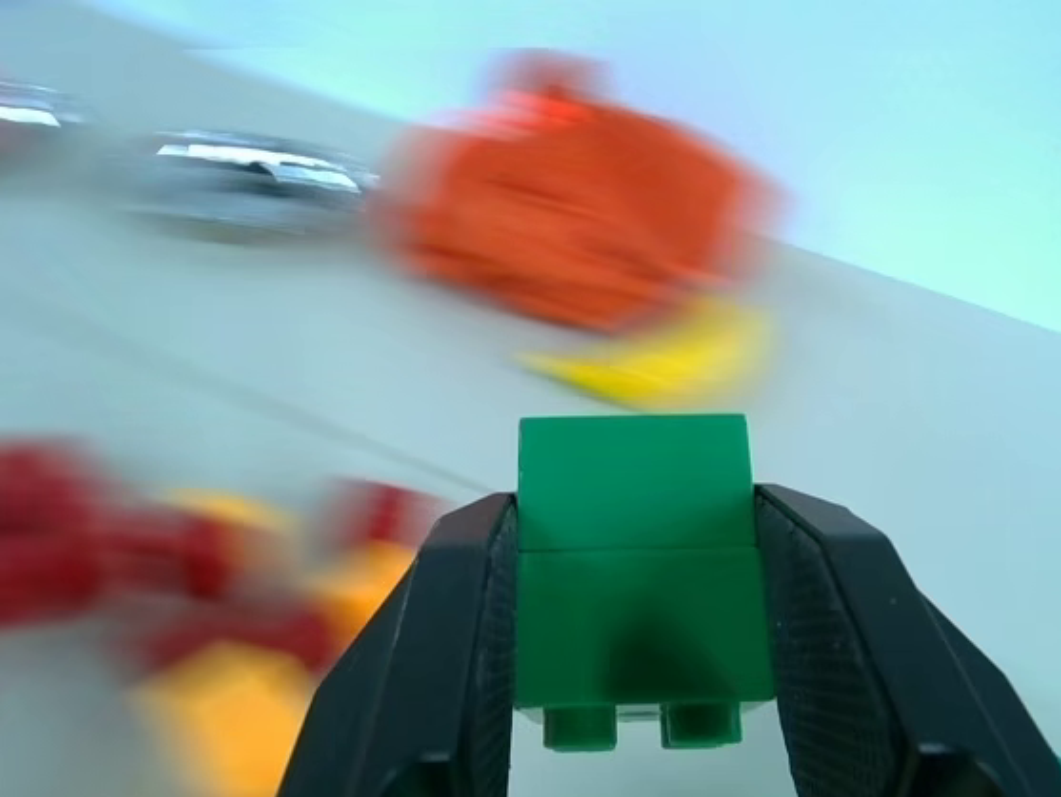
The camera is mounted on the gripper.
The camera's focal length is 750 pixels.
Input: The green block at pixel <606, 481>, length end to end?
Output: 1.2 inches or so.
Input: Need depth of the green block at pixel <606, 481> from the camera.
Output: It's roughly 4.0 inches from the lens.
